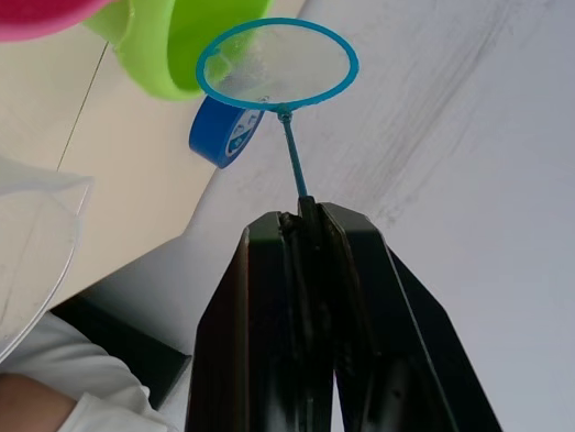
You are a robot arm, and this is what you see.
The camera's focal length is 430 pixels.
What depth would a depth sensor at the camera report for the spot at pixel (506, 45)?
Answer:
Depth: 0.631m.
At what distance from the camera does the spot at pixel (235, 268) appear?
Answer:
About 0.070m from the camera.
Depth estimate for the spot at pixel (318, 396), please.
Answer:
Somewhere near 0.068m.
